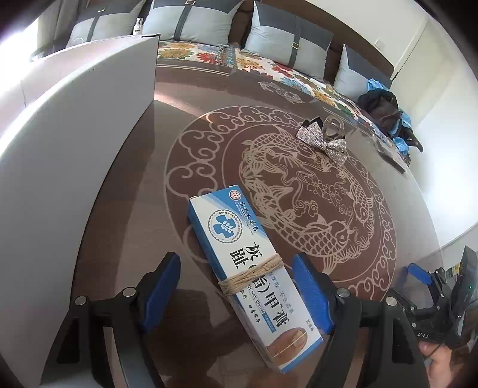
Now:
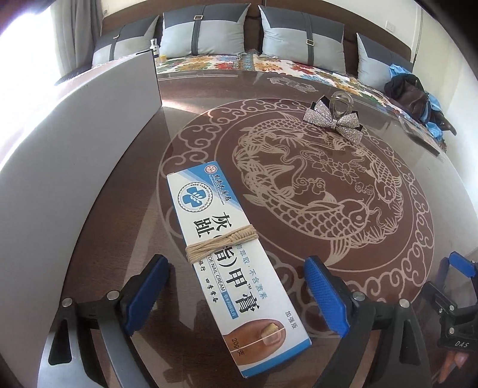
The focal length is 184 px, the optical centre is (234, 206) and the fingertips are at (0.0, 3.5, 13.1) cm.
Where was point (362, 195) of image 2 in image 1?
[344, 216]
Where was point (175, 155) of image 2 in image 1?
[180, 165]
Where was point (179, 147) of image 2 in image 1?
[181, 155]
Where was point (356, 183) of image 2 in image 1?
[340, 205]
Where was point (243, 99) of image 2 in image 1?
[239, 105]
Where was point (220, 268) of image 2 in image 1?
[258, 294]
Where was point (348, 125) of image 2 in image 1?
[336, 148]
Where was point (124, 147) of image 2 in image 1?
[119, 147]
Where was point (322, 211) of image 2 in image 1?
[316, 232]
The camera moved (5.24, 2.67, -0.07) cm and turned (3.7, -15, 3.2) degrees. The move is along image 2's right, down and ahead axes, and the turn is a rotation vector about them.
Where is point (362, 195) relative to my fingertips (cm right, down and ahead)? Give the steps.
Same point in image 1: (344, 216)
Lens distortion: noticeable, but triangulation still works here
Corrected for the turn = (344, 216) rotated by (-3.7, 15, -3.2) degrees = (425, 223)
Disparity in x = 425 - 362 = 63 px
Pixels from centre = 425 - 234 = 191 px
Depth = (focal length · move right - pixels from centre · move ahead) / disparity = (184 · 5.24 - 191 · (-0.07)) / 63 = (964.16 - (-13.37)) / 63 = 977.53 / 63 = 15.5 cm
Right of the camera ≈ 13.1 cm
Down from the camera ≈ -1.2 cm
From the fingertips = (right, down, depth) - fingertips = (13.1, -1.2, 15.5) - (0.0, 3.5, 13.1) = (13.1, -4.7, 2.4) cm
Between the fingers? no
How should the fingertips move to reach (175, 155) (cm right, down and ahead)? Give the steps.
Same point in image 1: (180, 165)
Lens distortion: small
Corrected for the turn = (180, 165) rotated by (-3.7, 15, -3.2) degrees = (228, 180)
Disparity in x = 228 - 175 = 53 px
Pixels from centre = 228 - 234 = -6 px
Depth = (focal length · move right - pixels from centre · move ahead) / disparity = (184 · 5.24 - (-6) · (-0.07)) / 53 = (964.16 - 0.42) / 53 = 963.74 / 53 = 18.2 cm
Right of the camera ≈ -6.2 cm
Down from the camera ≈ -5.5 cm
From the fingertips = (right, down, depth) - fingertips = (-6.2, -5.5, 18.2) - (0.0, 3.5, 13.1) = (-6.2, -9.0, 5.1) cm
Between the fingers? no
